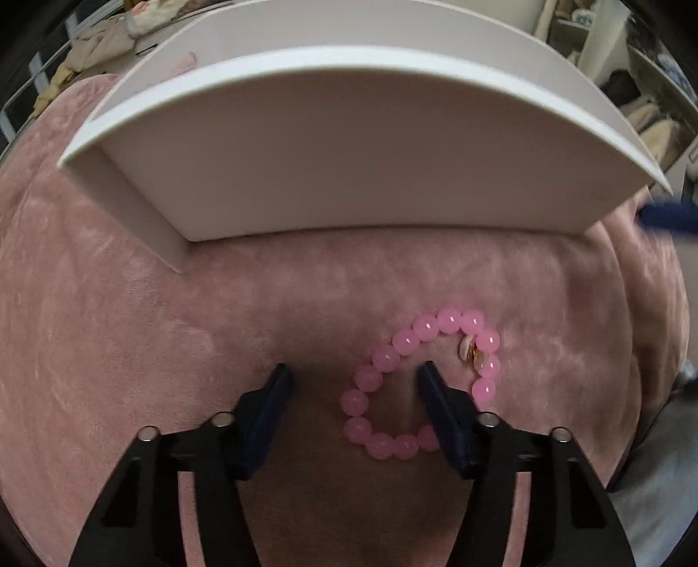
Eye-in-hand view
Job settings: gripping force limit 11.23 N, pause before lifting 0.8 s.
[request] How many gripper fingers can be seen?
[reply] Two
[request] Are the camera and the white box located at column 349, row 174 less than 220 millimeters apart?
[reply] yep
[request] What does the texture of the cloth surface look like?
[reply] Soft and plush, like velvet
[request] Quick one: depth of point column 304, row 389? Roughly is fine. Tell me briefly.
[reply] 108 millimeters.
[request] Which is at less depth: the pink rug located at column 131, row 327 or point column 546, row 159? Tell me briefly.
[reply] Point column 546, row 159, by the look of it.
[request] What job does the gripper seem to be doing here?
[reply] Picking up a bracelet, perhaps to box it
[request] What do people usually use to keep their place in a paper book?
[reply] A bookmark
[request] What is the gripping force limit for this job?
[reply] 11.23 N
